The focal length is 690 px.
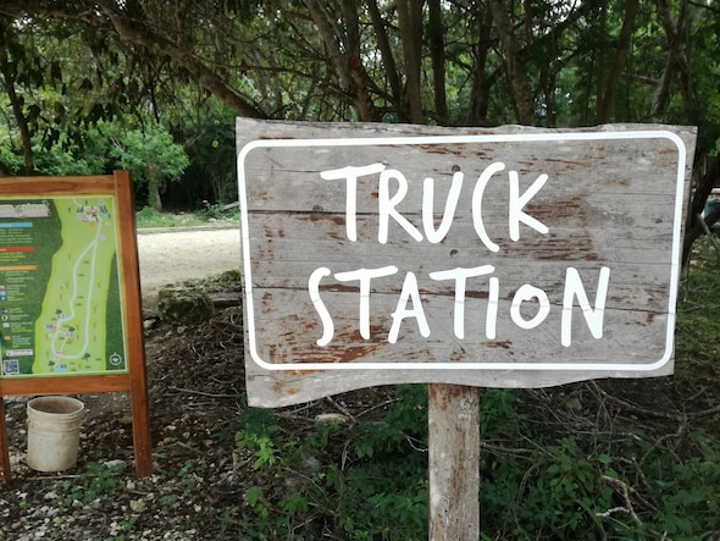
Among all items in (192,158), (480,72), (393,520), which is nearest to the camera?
(393,520)

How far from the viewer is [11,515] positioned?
10.3 feet

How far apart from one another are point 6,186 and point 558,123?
360 centimetres

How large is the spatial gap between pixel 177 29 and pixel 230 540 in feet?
10.6

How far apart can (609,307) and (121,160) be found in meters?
22.6

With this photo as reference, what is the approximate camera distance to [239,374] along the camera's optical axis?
193 inches

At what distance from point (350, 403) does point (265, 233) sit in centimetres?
273

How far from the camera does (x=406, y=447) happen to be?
3215 millimetres

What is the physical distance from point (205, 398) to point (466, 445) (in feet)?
11.0

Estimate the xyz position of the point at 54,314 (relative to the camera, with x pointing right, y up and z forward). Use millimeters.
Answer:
(-1553, -225, 3549)

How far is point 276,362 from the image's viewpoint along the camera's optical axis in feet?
4.55

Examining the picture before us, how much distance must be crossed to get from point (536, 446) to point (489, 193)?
188cm

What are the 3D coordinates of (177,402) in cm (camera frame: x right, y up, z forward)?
(-119, -86, 453)

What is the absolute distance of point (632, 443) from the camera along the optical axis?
2985 millimetres

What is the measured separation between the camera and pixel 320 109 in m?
6.90

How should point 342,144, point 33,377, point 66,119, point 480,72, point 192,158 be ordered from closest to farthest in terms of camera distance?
point 342,144
point 33,377
point 480,72
point 66,119
point 192,158

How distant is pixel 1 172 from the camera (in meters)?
5.10

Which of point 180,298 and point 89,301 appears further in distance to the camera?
point 180,298

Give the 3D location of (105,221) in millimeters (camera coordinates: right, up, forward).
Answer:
(-1276, 244, 3504)

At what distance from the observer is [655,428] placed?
3.43 metres

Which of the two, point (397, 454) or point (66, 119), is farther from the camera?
point (66, 119)

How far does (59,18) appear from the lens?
5427mm

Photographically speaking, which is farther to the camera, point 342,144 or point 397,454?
point 397,454
